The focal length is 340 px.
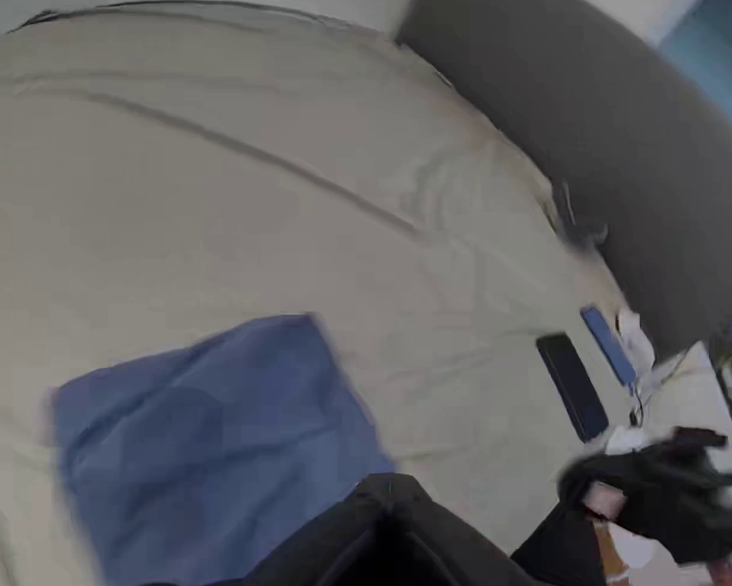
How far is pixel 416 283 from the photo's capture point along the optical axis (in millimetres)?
384

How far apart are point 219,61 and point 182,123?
255mm

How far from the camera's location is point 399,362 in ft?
1.024

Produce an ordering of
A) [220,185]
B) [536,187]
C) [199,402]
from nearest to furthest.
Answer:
[199,402]
[220,185]
[536,187]

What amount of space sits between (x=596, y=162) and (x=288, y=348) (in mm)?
844

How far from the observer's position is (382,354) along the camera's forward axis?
31.0 centimetres

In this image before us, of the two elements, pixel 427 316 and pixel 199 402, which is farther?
pixel 427 316

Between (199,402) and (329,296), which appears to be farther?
(329,296)

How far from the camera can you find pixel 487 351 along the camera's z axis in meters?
0.372

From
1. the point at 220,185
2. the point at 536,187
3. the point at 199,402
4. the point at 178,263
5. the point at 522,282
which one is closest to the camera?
the point at 199,402

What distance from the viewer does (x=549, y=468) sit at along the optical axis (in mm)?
311

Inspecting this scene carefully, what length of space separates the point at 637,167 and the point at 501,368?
2.159 ft

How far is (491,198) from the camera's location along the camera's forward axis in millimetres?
613

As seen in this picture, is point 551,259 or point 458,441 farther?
point 551,259

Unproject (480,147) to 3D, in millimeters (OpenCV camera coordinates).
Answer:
(273, -364, 758)

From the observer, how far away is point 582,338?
49.4 centimetres

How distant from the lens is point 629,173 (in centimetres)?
61.6

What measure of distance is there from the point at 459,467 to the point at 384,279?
20.7 cm

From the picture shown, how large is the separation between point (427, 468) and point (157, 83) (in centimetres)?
64.1

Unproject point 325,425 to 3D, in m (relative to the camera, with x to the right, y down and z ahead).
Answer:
(-0.033, 0.101, 0.248)

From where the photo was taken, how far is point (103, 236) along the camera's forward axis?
25.9cm

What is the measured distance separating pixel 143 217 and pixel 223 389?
19.7cm

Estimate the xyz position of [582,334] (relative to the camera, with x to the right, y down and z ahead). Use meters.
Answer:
(0.369, 0.064, 0.499)
